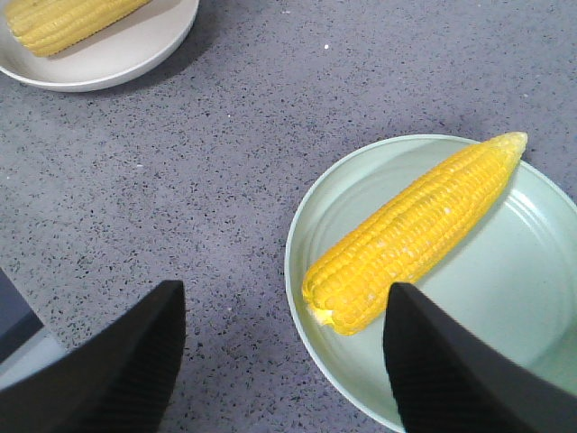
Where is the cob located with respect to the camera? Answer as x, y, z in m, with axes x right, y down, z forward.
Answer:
(0.066, 0.022, 0.257)
